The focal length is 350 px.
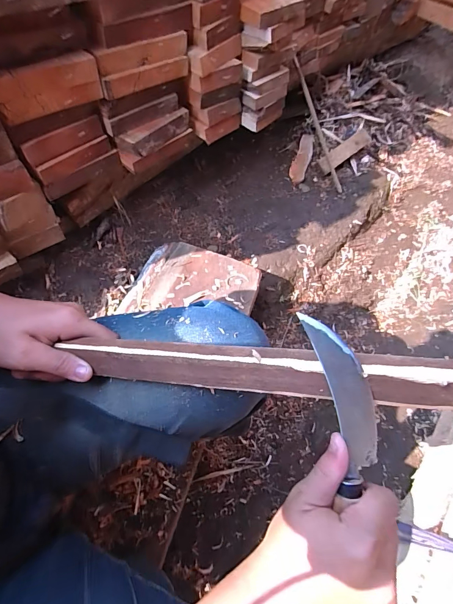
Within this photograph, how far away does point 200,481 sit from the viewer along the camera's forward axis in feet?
2.795

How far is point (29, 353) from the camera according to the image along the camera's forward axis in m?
0.277

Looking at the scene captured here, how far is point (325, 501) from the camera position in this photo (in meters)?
0.229

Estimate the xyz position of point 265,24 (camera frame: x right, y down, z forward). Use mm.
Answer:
(88, -627, 783)

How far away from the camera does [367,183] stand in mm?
1220

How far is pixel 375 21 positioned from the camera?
4.108ft

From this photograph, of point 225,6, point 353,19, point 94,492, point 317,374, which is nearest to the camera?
point 317,374

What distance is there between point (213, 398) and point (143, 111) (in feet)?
2.570

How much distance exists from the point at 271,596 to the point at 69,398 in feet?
0.698

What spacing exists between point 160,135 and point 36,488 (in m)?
0.788

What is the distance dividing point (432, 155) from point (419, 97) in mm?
296

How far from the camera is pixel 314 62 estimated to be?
3.645ft

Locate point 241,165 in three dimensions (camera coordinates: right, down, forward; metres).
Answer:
(0.052, -0.474, 1.205)

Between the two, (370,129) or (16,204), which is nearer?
(16,204)

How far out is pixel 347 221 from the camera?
44.58 inches

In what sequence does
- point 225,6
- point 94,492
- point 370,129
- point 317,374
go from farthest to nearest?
point 370,129
point 225,6
point 94,492
point 317,374

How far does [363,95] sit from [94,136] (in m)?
1.068

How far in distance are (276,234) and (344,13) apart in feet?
2.377

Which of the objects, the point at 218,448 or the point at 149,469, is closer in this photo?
the point at 149,469

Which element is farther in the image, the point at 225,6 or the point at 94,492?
the point at 225,6

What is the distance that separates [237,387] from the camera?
0.832 feet

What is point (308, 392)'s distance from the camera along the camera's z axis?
23.7 cm

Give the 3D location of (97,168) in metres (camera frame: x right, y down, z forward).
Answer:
(-0.317, -0.329, 0.855)
